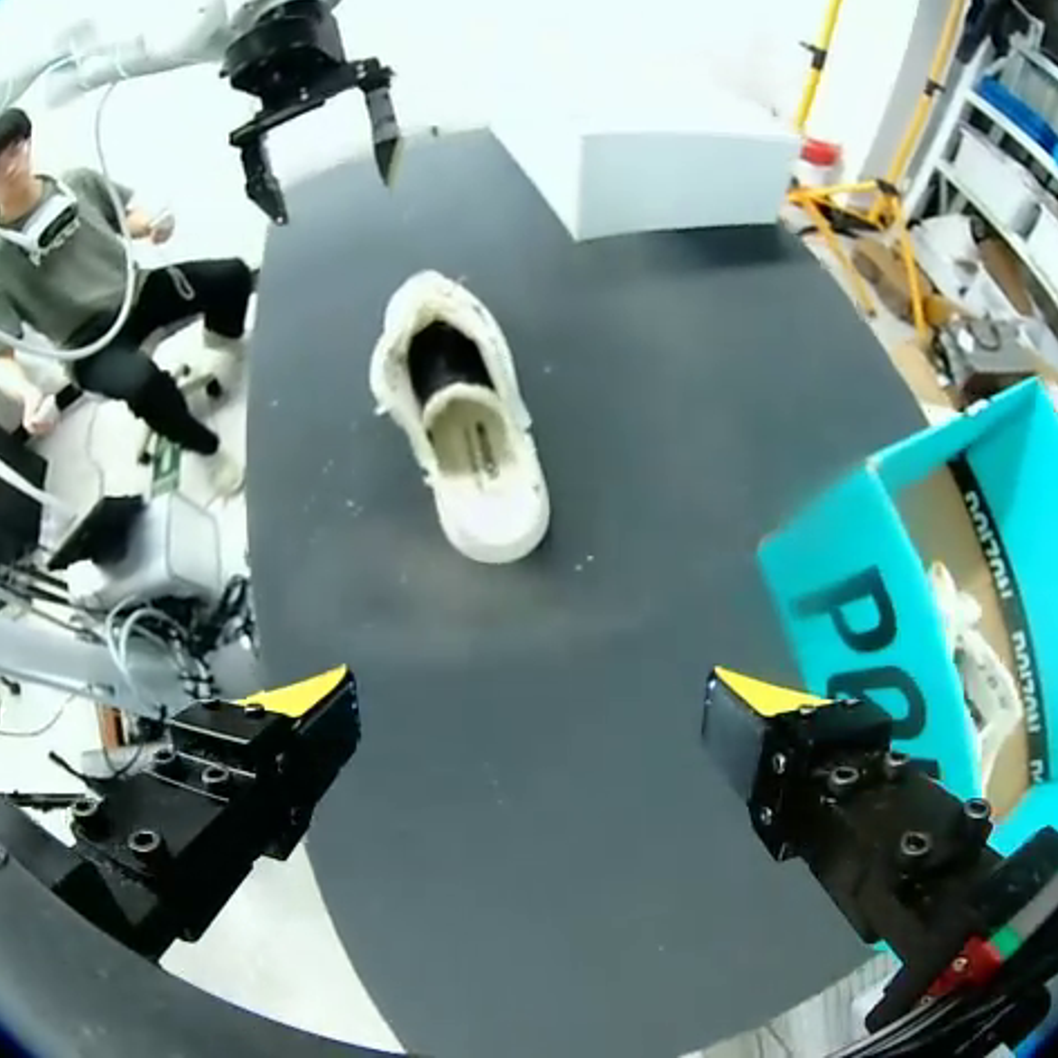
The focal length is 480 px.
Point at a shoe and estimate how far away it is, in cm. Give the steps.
Location: (440, 368)
Edges: (407, 434), (521, 401)
Apparent size = sqrt((521 - 407)**2 + (434 - 401)**2) = 119 px
Physical size ~ 7.8 cm
Depth = focal length * physical size / apparent size = 480 * 7.8 / 119 = 31.5 cm
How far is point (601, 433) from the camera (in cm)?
37.4
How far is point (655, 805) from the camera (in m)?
0.27
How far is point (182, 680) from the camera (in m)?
0.84
